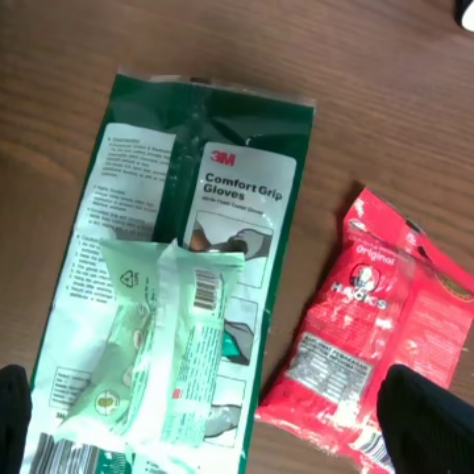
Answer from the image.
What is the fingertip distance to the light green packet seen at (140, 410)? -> 13.5 centimeters
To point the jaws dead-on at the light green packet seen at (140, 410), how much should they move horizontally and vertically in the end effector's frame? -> 3.0 centimeters left; 10.1 centimeters down
